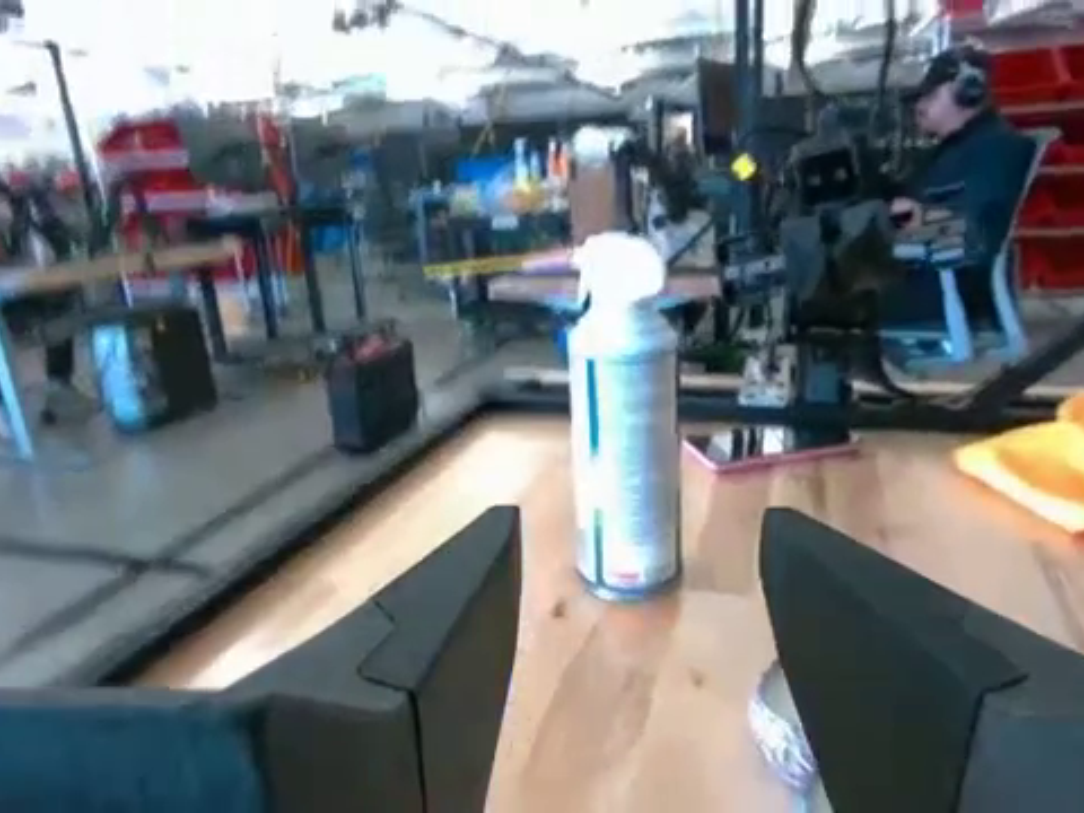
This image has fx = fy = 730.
Is the white nozzle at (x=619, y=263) over 7.6 centimetres across?
(A) Yes
(B) No
B
To head to the white nozzle, should the phone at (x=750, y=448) move down or up in the image?
(A) up
(B) down
A
From the camera's point of view, does the phone need to move closer or farther to get to the white nozzle?
(A) closer
(B) farther
A
